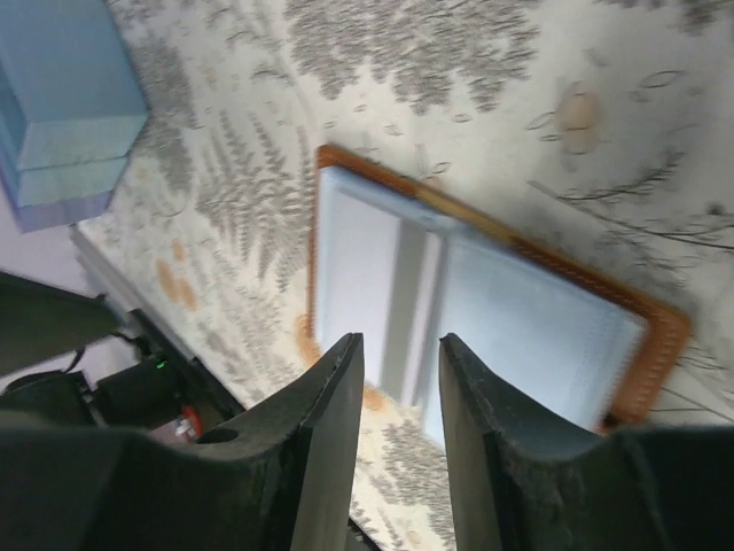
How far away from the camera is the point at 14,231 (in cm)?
62.0

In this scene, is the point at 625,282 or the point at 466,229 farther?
the point at 466,229

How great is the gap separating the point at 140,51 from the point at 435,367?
28.7cm

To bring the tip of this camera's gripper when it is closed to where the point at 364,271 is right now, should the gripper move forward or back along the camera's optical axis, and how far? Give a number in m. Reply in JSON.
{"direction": "forward", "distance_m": 0.060}

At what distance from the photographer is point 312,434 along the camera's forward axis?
2.94 inches

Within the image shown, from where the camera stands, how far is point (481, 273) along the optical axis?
0.540 feet

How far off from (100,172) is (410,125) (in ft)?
1.081

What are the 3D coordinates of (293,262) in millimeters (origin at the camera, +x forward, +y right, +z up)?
(272, -39, 7)

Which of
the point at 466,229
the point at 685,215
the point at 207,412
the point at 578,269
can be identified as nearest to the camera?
the point at 685,215

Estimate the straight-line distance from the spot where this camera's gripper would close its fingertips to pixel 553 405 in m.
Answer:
0.059

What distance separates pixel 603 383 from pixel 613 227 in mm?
49

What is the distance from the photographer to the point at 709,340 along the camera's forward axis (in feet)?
0.409

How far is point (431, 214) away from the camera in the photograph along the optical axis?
0.178 m

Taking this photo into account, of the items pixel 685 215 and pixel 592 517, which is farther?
pixel 685 215

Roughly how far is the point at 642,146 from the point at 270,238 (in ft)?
0.664

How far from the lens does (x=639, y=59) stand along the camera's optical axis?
0.118 meters

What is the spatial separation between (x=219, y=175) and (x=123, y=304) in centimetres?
34.4

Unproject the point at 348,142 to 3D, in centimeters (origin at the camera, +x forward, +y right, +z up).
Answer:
(20.9, -0.8, 5.5)

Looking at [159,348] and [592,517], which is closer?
[592,517]

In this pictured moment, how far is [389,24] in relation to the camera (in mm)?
174

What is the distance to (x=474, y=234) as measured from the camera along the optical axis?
169 millimetres

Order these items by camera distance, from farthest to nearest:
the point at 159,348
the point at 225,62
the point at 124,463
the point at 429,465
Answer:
the point at 159,348 > the point at 225,62 > the point at 429,465 > the point at 124,463

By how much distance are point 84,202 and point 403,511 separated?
388 mm

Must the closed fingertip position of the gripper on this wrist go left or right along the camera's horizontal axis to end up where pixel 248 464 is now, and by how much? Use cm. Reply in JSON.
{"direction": "left", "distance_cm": 2.1}

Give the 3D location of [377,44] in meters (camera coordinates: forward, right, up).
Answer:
(0.181, 0.004, 0.084)

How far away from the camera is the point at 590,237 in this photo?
141mm

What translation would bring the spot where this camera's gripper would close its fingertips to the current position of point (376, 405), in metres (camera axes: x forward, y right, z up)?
(0.106, -0.005, -0.047)
